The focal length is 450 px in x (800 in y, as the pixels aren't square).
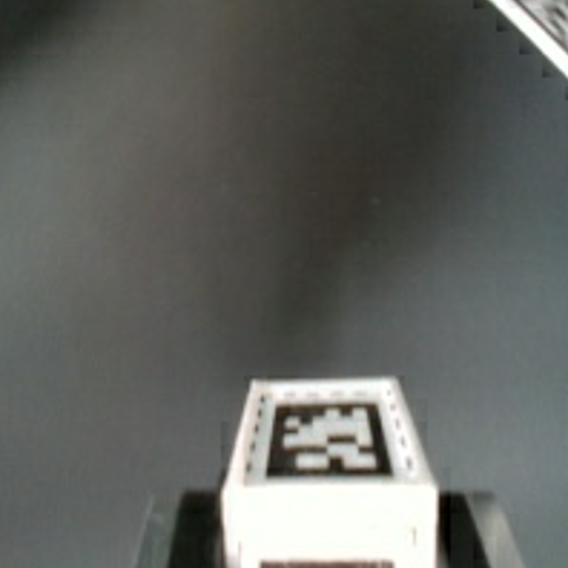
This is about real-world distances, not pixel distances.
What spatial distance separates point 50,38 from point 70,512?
0.237ft

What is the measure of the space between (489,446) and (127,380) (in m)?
0.100

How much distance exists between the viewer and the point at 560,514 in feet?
0.417

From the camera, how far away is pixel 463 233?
4.63 inches

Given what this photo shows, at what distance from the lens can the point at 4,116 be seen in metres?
0.116

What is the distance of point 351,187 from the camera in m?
0.116

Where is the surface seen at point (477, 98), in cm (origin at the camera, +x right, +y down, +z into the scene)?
(4.9, -2.6, 11.3)

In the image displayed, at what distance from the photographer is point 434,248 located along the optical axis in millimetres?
118

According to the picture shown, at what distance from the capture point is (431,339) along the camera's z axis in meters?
0.121

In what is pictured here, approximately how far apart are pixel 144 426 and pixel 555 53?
11.8 centimetres

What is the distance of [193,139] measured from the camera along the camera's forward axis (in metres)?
0.116

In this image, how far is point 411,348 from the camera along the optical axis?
0.122 m

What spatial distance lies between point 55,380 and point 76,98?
0.141 feet

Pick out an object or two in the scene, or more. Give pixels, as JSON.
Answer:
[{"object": "small white chair block", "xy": [328, 451]}]

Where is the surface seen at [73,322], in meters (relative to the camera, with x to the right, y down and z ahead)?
(-0.056, 0.006, 0.123)
